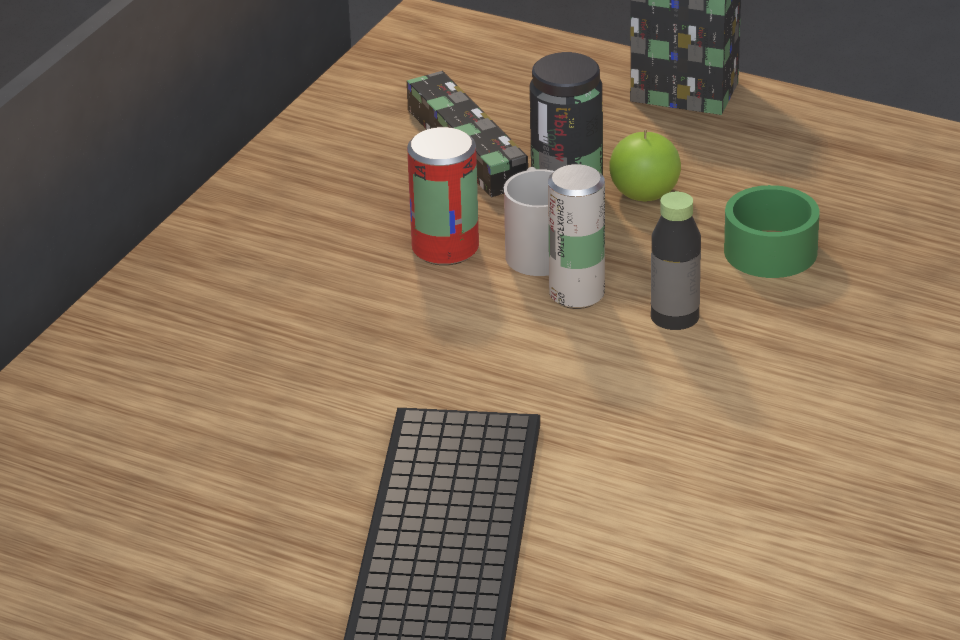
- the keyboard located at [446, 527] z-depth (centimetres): 247
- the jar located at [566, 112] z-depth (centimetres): 282
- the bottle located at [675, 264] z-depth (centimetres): 268
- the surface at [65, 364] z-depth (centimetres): 271
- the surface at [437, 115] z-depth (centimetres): 299
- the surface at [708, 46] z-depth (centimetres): 300
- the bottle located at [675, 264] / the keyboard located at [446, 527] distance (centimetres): 38
